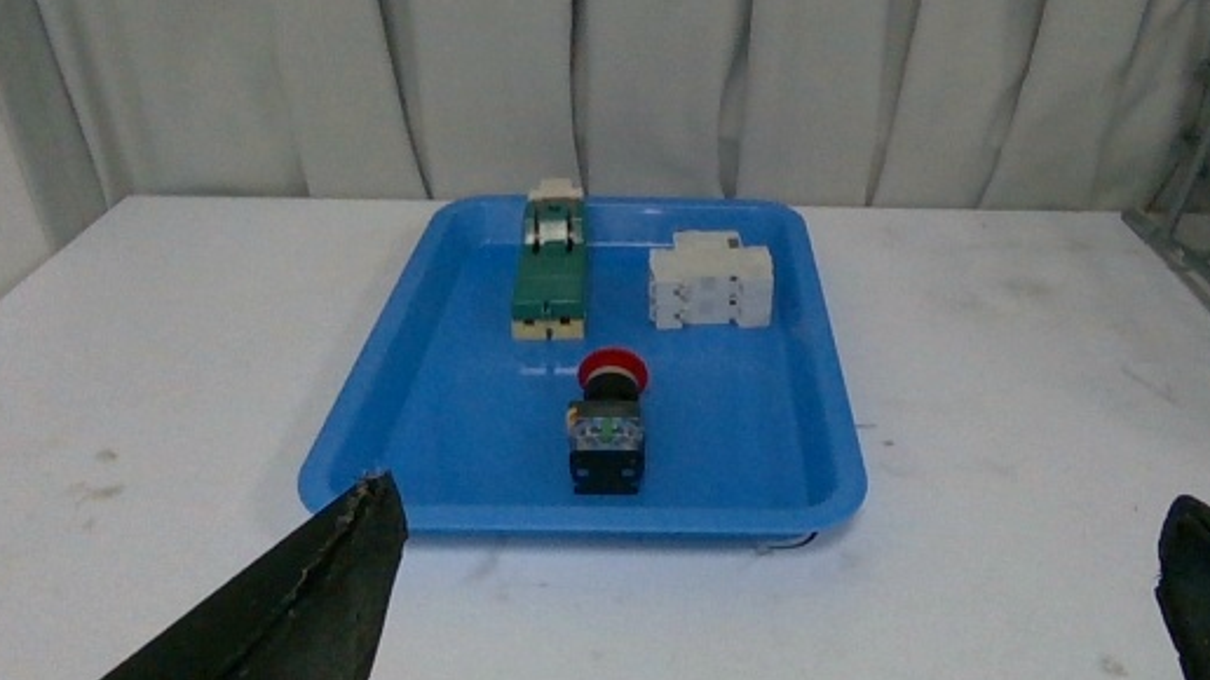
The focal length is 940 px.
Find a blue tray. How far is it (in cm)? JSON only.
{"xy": [425, 418], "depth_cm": 52.2}
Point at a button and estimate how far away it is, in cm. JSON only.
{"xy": [608, 423], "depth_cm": 46.1}
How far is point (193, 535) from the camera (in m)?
0.45
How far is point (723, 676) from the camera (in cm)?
38.7
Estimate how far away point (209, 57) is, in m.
0.68
